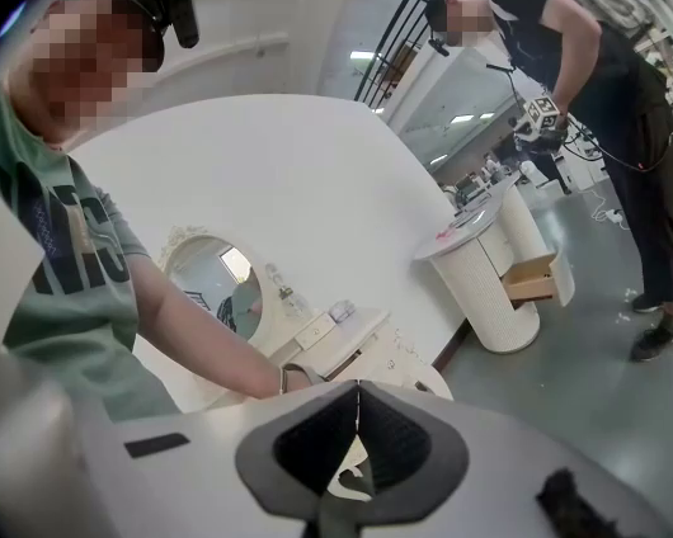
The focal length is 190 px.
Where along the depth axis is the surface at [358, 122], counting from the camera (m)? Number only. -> 1.473
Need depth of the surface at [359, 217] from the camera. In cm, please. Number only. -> 118.4
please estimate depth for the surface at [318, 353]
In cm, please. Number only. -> 65.3
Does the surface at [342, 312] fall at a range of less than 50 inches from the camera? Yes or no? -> yes
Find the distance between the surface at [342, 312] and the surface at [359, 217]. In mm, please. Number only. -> 644
